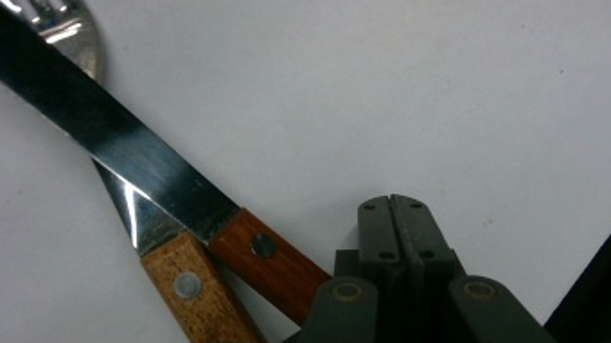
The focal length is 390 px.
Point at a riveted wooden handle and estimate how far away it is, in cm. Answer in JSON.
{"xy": [211, 313], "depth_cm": 9.2}
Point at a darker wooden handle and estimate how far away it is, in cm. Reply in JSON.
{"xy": [279, 272], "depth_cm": 8.5}
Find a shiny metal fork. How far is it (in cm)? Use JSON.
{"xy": [49, 6], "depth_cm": 9.6}
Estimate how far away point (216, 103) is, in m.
0.10
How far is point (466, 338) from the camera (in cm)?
6.1
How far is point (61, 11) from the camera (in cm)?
9.7
